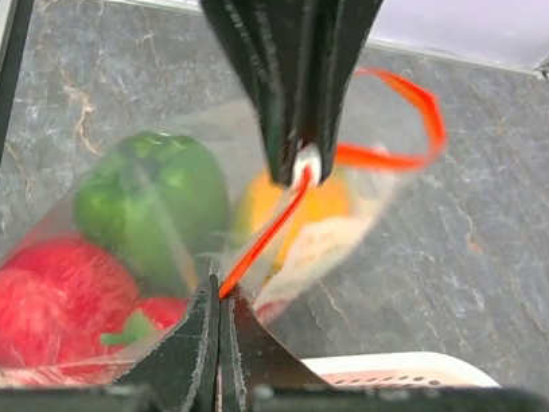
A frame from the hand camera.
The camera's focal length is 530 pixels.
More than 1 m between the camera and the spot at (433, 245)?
No
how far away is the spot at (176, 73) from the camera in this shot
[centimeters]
Around 52.0 cm
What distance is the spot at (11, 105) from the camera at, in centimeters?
Around 43.8 cm
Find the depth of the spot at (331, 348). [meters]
Around 0.421 m
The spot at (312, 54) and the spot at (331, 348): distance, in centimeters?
Around 30.4 cm
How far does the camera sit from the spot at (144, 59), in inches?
Around 20.2 in
